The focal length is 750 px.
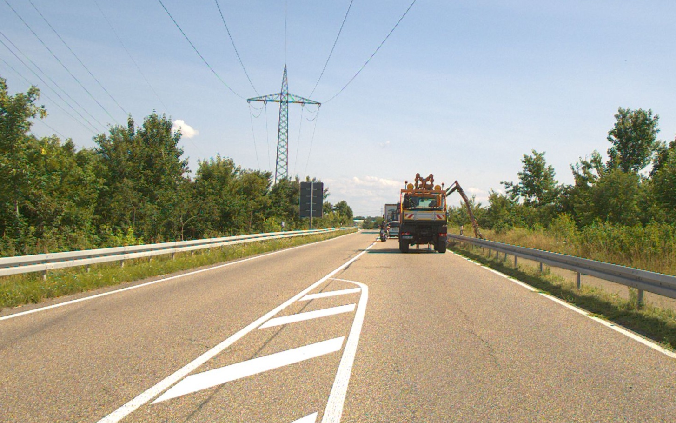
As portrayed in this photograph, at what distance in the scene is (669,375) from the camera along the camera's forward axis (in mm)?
7469

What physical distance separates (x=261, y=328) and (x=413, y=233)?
26.2m

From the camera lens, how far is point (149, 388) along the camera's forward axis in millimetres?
6774

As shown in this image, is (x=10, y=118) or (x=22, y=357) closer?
(x=22, y=357)

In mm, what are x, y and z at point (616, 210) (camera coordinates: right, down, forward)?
(15010, -53, 39934)

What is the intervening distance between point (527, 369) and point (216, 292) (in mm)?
9254

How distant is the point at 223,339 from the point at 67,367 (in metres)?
2.27

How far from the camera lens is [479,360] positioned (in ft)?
26.7

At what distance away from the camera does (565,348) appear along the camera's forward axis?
8.99m

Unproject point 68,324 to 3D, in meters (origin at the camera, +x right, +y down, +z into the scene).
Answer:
(-3.84, 1.53, 10.87)

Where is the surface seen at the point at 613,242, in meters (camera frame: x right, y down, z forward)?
(9.73, 1.05, 26.14)

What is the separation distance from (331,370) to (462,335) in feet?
9.56

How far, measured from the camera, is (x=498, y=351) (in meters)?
8.92

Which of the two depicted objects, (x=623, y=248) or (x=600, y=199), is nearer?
(x=623, y=248)

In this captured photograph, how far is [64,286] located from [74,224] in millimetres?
19011

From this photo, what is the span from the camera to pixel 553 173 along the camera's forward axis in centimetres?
5698

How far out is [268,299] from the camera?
14.4 m

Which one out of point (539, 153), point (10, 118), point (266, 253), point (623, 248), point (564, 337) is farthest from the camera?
point (539, 153)

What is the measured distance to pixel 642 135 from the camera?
177ft

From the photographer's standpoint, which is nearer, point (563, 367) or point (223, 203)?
point (563, 367)

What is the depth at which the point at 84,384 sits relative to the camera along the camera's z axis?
693 cm

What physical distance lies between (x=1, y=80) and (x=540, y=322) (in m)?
19.5

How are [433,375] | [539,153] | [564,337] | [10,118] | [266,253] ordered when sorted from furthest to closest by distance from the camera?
[539,153], [266,253], [10,118], [564,337], [433,375]
